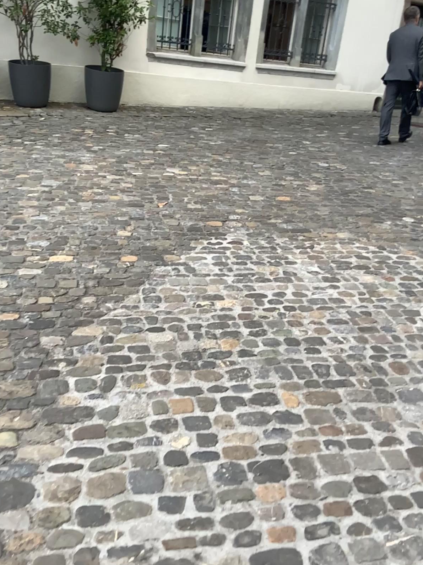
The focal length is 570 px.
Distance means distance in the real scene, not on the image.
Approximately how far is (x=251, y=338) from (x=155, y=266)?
2.91ft

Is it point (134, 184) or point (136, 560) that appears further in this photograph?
point (134, 184)

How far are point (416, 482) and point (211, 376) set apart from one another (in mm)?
840

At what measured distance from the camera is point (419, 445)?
198 centimetres

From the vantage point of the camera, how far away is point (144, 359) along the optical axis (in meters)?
2.34

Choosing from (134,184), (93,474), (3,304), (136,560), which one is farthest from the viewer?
(134,184)

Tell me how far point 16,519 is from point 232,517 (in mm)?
598

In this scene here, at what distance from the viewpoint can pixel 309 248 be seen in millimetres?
3680

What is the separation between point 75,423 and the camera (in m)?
1.95

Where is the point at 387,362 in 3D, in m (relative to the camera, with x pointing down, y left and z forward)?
(0.35, -0.77, 2.47)

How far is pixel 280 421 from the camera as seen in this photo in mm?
2036

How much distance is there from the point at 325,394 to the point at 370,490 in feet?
1.62

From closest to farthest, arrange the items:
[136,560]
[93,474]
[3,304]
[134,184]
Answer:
1. [136,560]
2. [93,474]
3. [3,304]
4. [134,184]

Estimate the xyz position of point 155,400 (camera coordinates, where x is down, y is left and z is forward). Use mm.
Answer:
(432, 206, 2095)

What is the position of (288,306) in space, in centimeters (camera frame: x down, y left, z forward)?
(12, -39, 288)

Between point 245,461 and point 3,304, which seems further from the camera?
point 3,304

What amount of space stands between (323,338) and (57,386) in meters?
1.20

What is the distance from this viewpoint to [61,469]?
1.75 metres

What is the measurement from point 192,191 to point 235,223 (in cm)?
79

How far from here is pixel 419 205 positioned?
4.86 meters

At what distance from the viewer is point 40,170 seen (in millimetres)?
4892

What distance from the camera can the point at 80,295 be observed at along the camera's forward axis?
2818 mm
